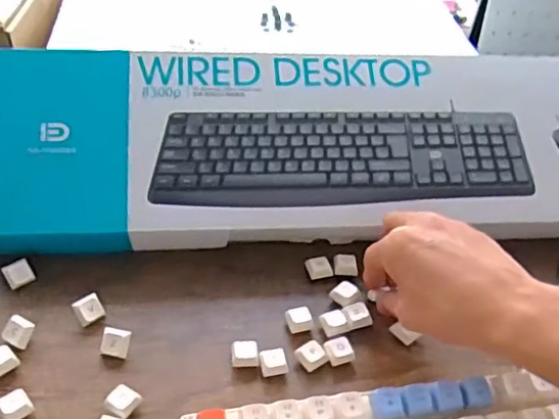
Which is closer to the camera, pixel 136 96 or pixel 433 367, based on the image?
pixel 433 367

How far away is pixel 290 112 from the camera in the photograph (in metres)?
0.503

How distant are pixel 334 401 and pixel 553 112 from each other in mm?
329

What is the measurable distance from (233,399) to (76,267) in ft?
0.550

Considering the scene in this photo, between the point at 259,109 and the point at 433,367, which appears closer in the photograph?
the point at 433,367

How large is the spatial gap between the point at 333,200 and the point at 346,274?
0.195 feet

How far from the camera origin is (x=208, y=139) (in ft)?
1.604

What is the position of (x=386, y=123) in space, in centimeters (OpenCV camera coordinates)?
(8.9, -7.2, 51.1)

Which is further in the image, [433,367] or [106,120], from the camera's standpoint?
[106,120]

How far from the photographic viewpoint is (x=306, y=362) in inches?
16.63

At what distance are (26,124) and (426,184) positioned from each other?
31.6 centimetres

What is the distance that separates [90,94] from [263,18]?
28.5 cm

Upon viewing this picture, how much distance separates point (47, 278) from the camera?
472 millimetres

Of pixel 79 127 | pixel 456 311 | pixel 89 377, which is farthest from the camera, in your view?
pixel 79 127

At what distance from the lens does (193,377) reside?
0.416m

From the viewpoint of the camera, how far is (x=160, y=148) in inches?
18.99

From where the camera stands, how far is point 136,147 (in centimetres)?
48.1

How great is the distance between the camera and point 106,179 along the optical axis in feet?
1.547

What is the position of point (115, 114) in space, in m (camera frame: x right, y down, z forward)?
(-0.128, -0.074, 0.488)

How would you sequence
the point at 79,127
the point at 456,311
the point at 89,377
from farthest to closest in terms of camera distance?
the point at 79,127 > the point at 89,377 > the point at 456,311

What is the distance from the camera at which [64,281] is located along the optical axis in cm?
47.2

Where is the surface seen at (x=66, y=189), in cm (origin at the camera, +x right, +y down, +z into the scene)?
(-15.8, -1.5, 46.6)

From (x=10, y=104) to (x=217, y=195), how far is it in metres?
0.172
